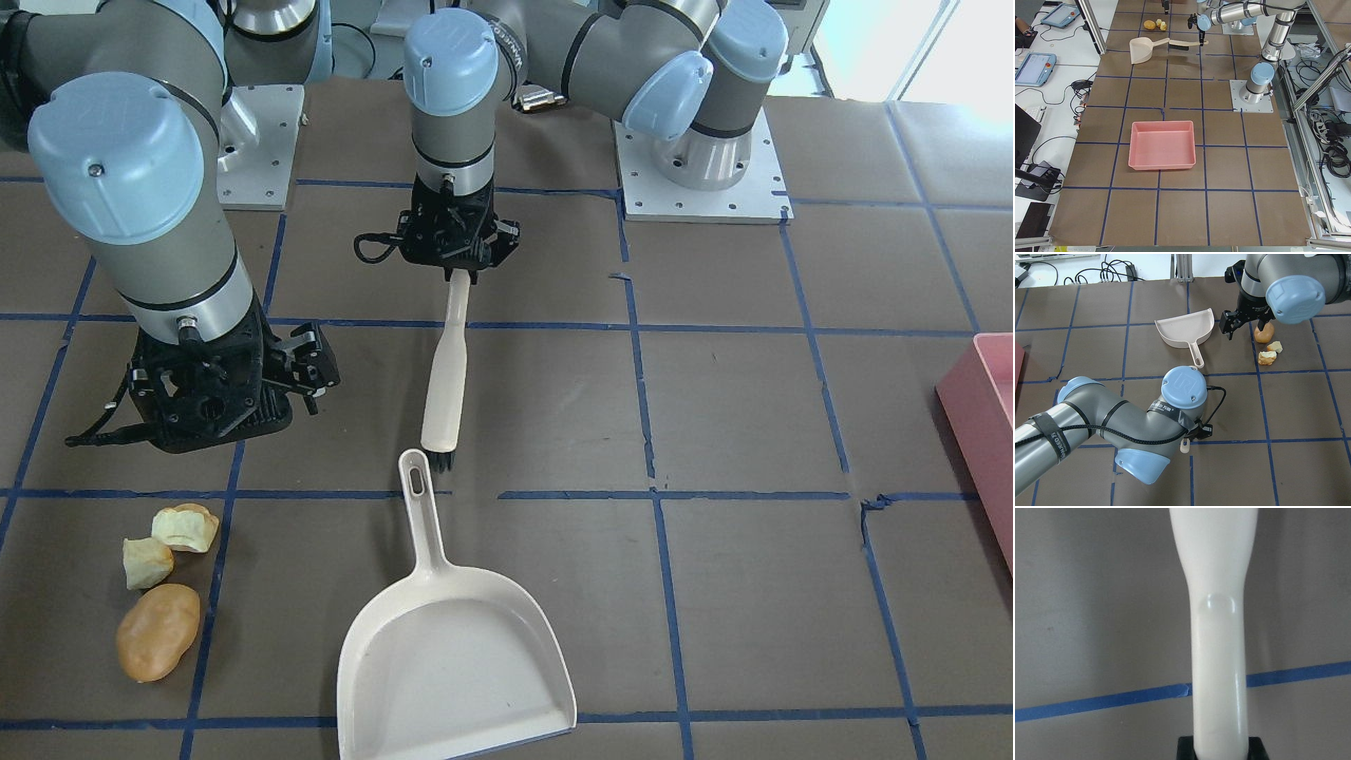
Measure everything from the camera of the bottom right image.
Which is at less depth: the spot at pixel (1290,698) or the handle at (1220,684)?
handle at (1220,684)

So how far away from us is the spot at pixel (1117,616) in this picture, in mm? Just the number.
216

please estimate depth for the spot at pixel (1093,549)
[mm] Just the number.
205

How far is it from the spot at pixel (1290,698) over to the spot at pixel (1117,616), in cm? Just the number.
13.1

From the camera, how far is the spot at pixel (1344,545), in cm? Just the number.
19.8

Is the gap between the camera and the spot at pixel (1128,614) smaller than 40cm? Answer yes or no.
yes

